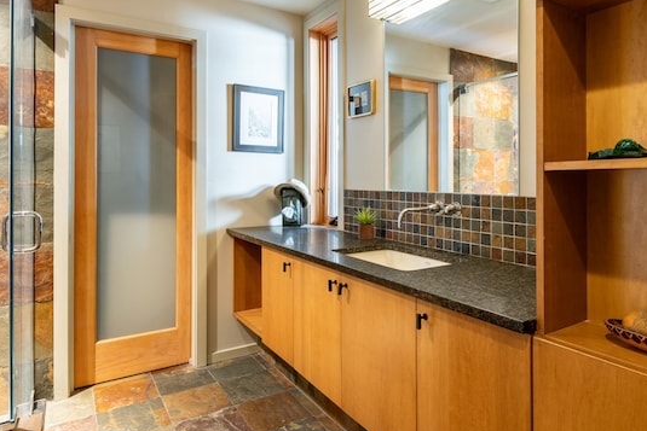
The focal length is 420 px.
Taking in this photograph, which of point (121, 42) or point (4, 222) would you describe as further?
point (121, 42)

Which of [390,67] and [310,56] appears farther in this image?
[310,56]

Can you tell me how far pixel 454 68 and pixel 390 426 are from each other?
160 centimetres

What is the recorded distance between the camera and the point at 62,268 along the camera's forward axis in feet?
8.31

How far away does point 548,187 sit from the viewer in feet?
3.67

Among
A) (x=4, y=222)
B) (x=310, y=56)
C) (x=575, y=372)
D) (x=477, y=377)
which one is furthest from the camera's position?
(x=310, y=56)

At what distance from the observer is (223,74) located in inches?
115

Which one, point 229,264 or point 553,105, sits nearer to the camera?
point 553,105

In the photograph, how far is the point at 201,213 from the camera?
2.89 meters

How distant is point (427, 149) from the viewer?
219 centimetres

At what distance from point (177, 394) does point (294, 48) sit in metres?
2.49

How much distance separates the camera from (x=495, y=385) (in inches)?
46.8

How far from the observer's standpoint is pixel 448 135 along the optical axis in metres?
2.06

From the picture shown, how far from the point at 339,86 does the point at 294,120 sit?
0.52 metres

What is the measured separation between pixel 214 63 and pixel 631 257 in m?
2.63

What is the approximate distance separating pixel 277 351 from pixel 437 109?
5.26 ft

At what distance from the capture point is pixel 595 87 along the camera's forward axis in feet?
3.89

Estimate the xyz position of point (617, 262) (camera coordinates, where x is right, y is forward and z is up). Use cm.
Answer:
(83, 116, -13)

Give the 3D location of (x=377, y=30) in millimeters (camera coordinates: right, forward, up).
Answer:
(325, 2469, 1100)

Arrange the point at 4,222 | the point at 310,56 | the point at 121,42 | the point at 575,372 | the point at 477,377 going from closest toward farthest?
the point at 575,372 → the point at 477,377 → the point at 4,222 → the point at 121,42 → the point at 310,56

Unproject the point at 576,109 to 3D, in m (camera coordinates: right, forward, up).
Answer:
(0.73, 1.18, 0.31)

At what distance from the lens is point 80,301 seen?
2661 millimetres

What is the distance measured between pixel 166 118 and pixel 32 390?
174 centimetres
